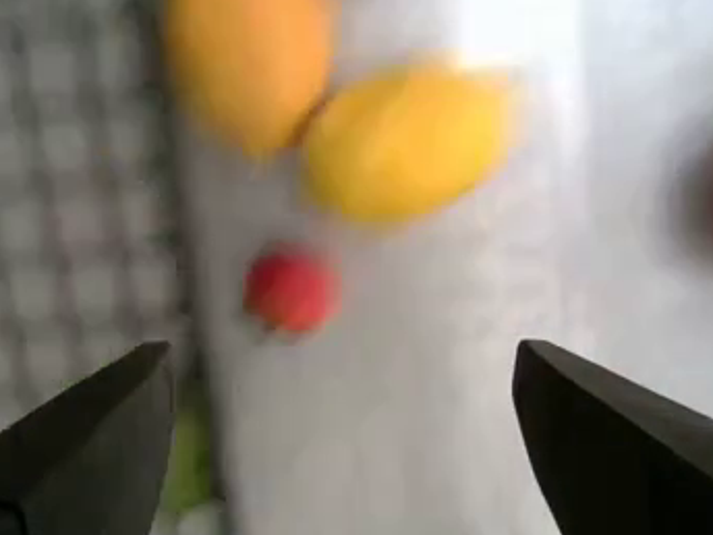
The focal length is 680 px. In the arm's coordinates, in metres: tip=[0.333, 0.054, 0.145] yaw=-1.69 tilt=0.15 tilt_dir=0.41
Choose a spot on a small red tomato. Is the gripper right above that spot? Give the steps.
Small red tomato: pixel (291, 289)
Going straight down, the gripper lands at: (344, 219)
Error right in the picture ≈ -0.018 m
Error up in the picture ≈ -0.019 m
Picture right, in the arm's axes = (cos(yaw), sin(yaw)) = (cos(-1.69), sin(-1.69)) = (-0.119, -0.993)
Picture up, in the arm's axes = (-sin(yaw), cos(yaw)) = (0.993, -0.119)
Move = error right × picture right + error up × picture up = -0.018 × (-0.119, -0.993) + (-0.019) × (0.993, -0.119) = (-0.017, 0.020) m
New position = tip + move = (0.333, 0.054) + (-0.017, 0.020) = (0.316, 0.074) m
Distance to move = √((-0.017)² + 0.020²) = 0.026 m
Lined up (within 0.02 m)? 0.026 ≥ 0.02, so no
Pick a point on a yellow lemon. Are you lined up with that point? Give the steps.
Yellow lemon: pixel (407, 139)
Going straight down, the gripper lands at: (344, 219)
Error right in the picture ≈ 0.017 m
Error up in the picture ≈ 0.032 m
Picture right, in the arm's axes = (cos(yaw), sin(yaw)) = (cos(-1.69), sin(-1.69)) = (-0.119, -0.993)
Picture up, in the arm's axes = (-sin(yaw), cos(yaw)) = (0.993, -0.119)
Move = error right × picture right + error up × picture up = 0.017 × (-0.119, -0.993) + 0.032 × (0.993, -0.119) = (0.030, -0.021) m
New position = tip + move = (0.333, 0.054) + (0.030, -0.021) = (0.363, 0.033) m
Distance to move = √(0.030² + (-0.021)²) = 0.037 m
Lined up (within 0.02 m)? 0.037 ≥ 0.02, so no
